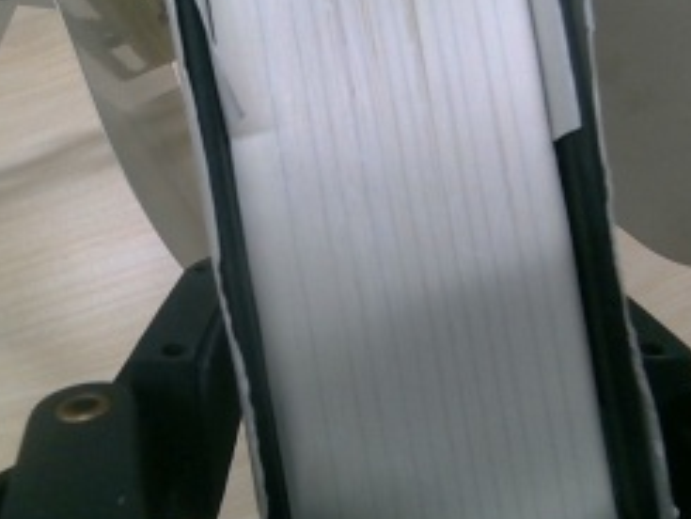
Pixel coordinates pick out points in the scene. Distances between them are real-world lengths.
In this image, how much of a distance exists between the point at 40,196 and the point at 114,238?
0.038 m

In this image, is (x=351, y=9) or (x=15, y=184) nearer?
(x=351, y=9)

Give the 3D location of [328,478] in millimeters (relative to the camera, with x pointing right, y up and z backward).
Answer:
(-2, -23, -64)

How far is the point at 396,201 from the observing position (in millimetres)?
64

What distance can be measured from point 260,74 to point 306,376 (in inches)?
1.26

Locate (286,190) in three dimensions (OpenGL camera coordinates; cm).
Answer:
(-0.6, 0.7, -6.4)

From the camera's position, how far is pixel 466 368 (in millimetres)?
64

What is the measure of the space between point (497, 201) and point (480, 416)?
0.073 ft

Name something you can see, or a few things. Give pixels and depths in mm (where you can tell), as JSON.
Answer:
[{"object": "thick white book", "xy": [421, 289], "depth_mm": 64}, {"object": "inner divider plate", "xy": [111, 49]}]

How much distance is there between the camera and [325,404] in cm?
6.4

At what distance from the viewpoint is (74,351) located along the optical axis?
264 mm

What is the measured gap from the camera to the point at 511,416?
6.4 cm

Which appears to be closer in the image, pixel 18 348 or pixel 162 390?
pixel 162 390

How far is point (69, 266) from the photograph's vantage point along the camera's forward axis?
0.266m

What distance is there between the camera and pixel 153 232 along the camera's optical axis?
0.882 feet

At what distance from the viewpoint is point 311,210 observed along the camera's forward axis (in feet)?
0.211
